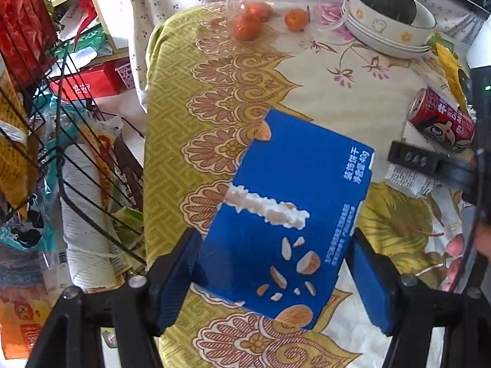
Need depth of the blue snack box from the camera. Give it in centimeters.
Roughly 9.6 cm from the viewpoint.
gripper aperture needed for the blue snack box (centimeters)?
Somewhere near 5.6 cm.
